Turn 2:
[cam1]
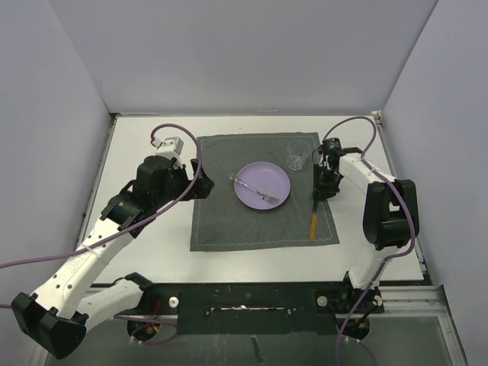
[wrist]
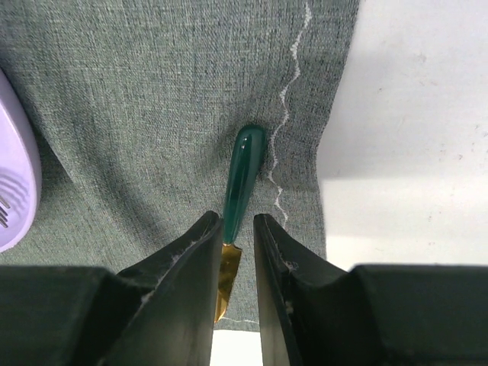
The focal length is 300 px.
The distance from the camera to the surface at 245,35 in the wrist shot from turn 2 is 4.7 in.
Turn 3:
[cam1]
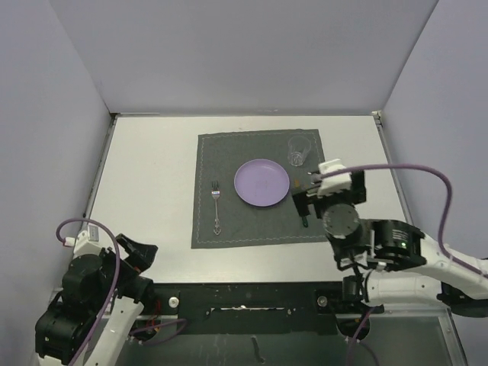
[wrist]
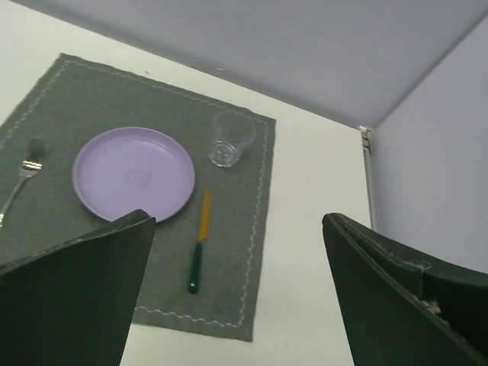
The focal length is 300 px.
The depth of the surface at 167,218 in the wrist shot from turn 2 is 7.3 in.
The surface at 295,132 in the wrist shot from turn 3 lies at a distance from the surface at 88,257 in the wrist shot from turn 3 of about 27.1 in.
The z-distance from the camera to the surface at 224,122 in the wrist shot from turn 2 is 5.6 in.
